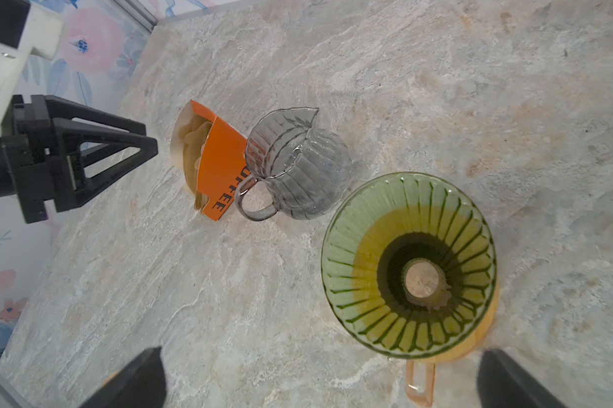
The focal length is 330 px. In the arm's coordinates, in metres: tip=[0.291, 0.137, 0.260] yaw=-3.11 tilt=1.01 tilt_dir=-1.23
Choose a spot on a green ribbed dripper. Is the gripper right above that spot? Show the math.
Green ribbed dripper: pixel (408, 272)
Going straight down, the gripper lands at: (396, 363)
Gap right in the picture ≈ -0.003 m
Gap up in the picture ≈ 0.056 m
Picture right, in the arm's axes = (cos(yaw), sin(yaw)) = (cos(-3.11), sin(-3.11)) = (-1.000, -0.032)
Picture up, in the arm's axes = (-sin(yaw), cos(yaw)) = (0.032, -1.000)
Move = gap right × picture right + gap up × picture up = -0.003 × (-1.000, -0.032) + 0.056 × (0.032, -1.000) = (0.005, -0.056) m
Goal = tip + move = (0.291, 0.137) + (0.005, -0.056) = (0.296, 0.081) m
Length of the move = √(0.005² + (-0.056)²) = 0.056 m
Lined up (within 0.02 m)? 0.056 ≥ 0.02, so no
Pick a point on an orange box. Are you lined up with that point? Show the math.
Orange box: pixel (221, 167)
Going straight down, the gripper lands at: (396, 363)
Gap right in the picture ≈ -0.222 m
Gap up in the picture ≈ 0.202 m
Picture right, in the arm's axes = (cos(yaw), sin(yaw)) = (cos(-3.11), sin(-3.11)) = (-1.000, -0.032)
Picture up, in the arm's axes = (-sin(yaw), cos(yaw)) = (0.032, -1.000)
Move = gap right × picture right + gap up × picture up = -0.222 × (-1.000, -0.032) + 0.202 × (0.032, -1.000) = (0.228, -0.195) m
Goal = tip + move = (0.291, 0.137) + (0.228, -0.195) = (0.519, -0.058) m
Length of the move = √(0.228² + (-0.195)²) = 0.300 m
Lined up (within 0.02 m)? 0.300 ≥ 0.02, so no
